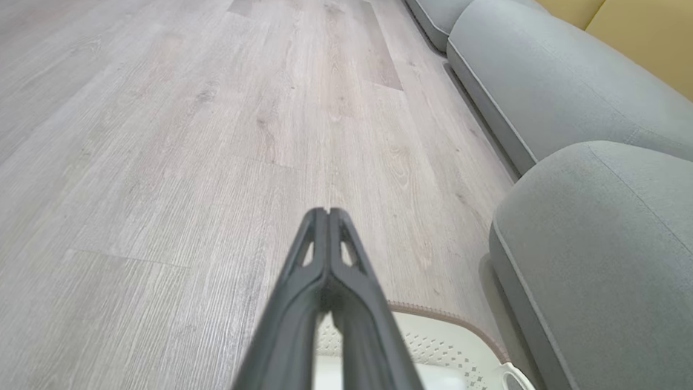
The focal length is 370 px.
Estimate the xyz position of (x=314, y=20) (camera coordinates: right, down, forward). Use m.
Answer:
(-0.153, -0.819, 1.661)

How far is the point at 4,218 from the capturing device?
54.6cm

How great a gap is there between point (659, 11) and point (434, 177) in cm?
125.2

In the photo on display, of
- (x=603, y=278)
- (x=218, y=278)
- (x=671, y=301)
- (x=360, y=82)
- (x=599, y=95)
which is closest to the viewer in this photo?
(x=671, y=301)

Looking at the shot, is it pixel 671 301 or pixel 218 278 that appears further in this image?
pixel 218 278

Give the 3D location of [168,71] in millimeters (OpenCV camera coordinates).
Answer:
(-496, -343, 979)

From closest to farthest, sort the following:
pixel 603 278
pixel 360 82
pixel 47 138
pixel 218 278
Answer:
1. pixel 603 278
2. pixel 218 278
3. pixel 47 138
4. pixel 360 82

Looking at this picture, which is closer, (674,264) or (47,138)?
(674,264)

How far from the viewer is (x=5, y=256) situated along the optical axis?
1.665 ft

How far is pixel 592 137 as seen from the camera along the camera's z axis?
2.869ft

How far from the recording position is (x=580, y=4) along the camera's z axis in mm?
1740

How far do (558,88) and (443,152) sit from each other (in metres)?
0.36

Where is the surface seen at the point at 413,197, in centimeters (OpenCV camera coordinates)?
(16.5, 0.5, 90.9)

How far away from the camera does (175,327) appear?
517mm

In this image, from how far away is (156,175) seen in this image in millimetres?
703

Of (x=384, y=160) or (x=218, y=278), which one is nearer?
(x=218, y=278)

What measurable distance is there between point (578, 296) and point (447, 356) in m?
0.20

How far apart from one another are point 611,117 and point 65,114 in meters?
1.24

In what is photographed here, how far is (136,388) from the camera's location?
45.0cm

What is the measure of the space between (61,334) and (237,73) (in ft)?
2.74

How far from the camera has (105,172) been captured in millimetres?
670

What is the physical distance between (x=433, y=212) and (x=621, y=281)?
445mm

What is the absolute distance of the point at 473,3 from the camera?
1.59m
